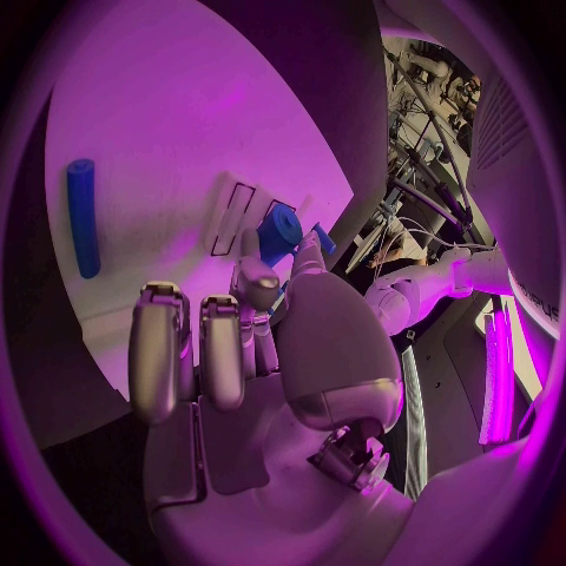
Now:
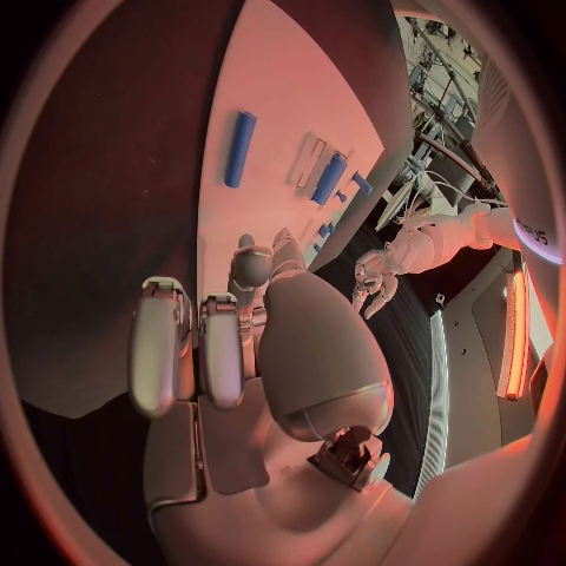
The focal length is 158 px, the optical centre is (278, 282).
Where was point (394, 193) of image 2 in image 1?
[364, 237]
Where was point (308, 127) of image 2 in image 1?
[224, 169]
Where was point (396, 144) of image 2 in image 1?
[368, 189]
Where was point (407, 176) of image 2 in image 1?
[377, 220]
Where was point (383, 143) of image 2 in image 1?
[353, 188]
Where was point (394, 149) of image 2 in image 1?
[365, 195]
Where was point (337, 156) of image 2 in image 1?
[278, 210]
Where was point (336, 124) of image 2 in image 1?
[279, 162]
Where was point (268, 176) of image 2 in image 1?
[164, 247]
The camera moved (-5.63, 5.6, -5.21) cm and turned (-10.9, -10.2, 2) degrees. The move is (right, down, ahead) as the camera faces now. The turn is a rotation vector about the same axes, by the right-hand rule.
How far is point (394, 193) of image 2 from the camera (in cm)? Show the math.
Same point in image 1: (364, 237)
Lens distortion: too large to triangulate
Estimated depth ≈ 132.1 cm
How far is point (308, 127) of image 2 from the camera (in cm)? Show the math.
Same point in image 1: (224, 169)
Lens distortion: too large to triangulate
Estimated depth ≈ 13.9 cm
